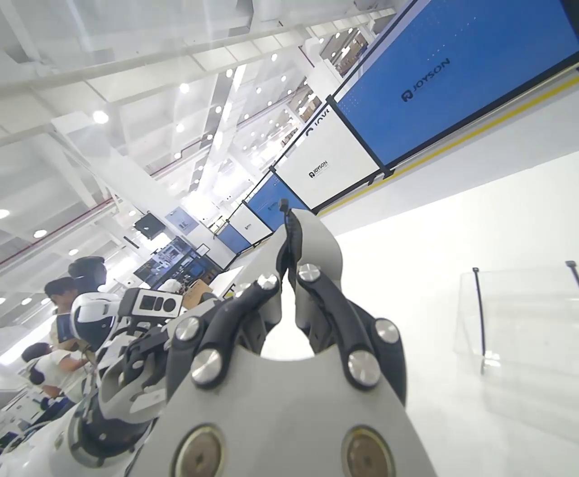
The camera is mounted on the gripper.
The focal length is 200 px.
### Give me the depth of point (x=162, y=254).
About 3.85 m.

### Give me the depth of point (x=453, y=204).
About 0.38 m.

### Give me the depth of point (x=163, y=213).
About 3.29 m.

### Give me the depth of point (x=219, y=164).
About 5.53 m.

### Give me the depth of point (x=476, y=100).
About 1.58 m.

